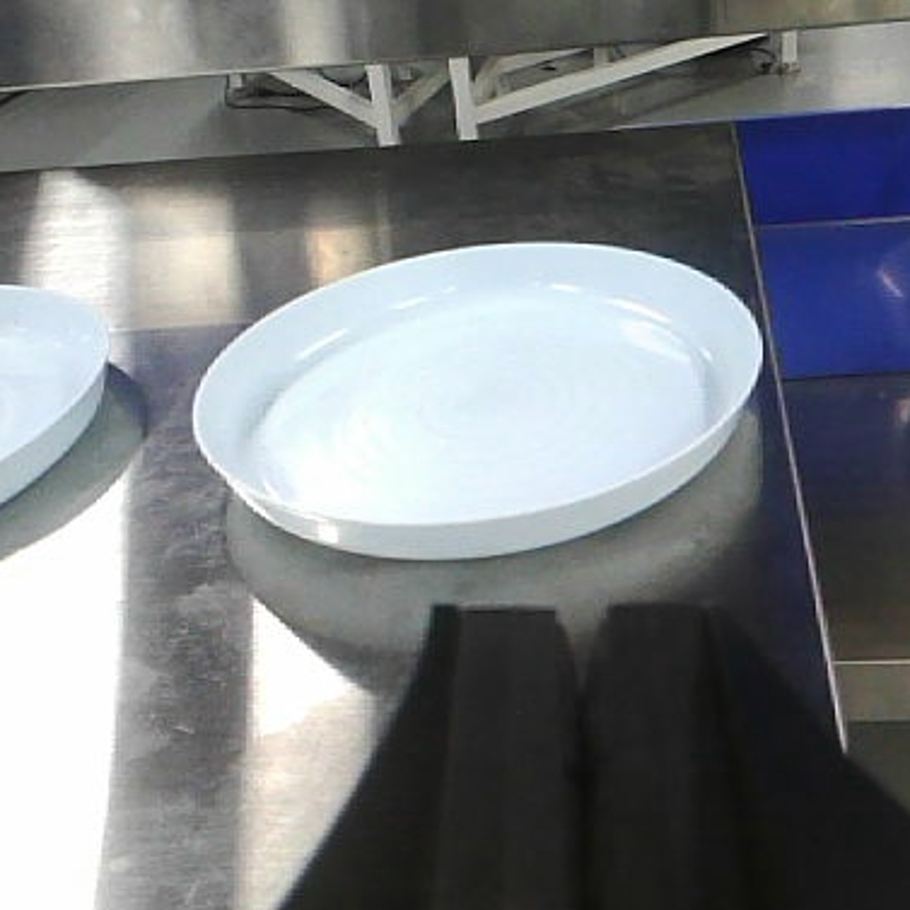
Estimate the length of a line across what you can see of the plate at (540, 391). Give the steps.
Actual span ≈ 17.4 cm
Edges: (200, 448), (762, 354)
Apparent span = sqrt((762 - 200)^2 + (448 - 354)^2) = 570 px
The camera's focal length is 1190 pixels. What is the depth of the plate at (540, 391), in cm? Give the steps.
Depth = focal length * actual span / apparent span = 1190 * 17.4 / 570 = 36.3 cm
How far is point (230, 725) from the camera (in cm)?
28.1
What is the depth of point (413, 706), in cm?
9.8
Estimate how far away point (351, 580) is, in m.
0.33
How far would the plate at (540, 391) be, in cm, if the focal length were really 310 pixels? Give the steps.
Depth = focal length * actual span / apparent span = 310 * 17.4 / 570 = 9.5 cm
